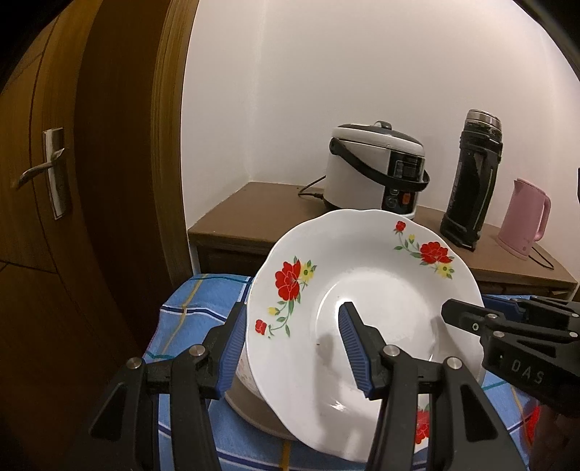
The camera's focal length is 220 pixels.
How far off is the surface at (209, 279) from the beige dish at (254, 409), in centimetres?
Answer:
22 centimetres
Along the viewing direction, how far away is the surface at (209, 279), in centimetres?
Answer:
33 centimetres
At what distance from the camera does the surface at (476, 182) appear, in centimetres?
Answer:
34 centimetres
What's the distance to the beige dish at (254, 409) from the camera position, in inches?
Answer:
6 inches
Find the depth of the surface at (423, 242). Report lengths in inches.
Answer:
6 inches
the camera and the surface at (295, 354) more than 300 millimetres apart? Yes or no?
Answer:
no
